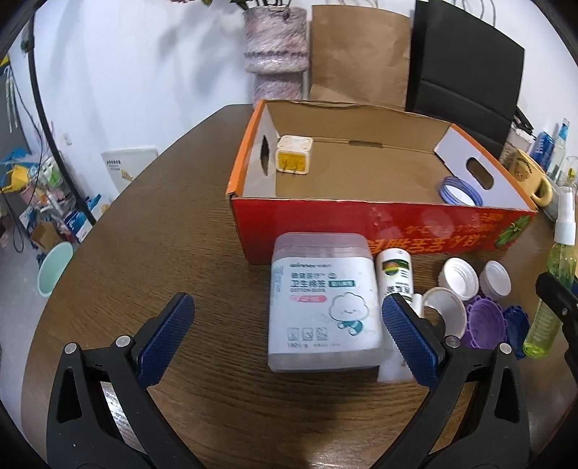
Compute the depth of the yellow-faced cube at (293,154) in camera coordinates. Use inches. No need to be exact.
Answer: Around 9 in
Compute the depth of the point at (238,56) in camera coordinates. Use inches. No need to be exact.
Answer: Around 16 in
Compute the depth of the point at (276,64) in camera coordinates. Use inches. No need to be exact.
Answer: Around 13 in
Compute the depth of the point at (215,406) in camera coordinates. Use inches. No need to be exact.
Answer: Around 4 in
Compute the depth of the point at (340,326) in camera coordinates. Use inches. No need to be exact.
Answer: Around 4 in
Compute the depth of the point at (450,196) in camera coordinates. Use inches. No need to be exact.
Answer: Around 9 in
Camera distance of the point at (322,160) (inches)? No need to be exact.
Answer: Around 11 in
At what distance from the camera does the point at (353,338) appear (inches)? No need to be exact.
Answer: Around 4 in
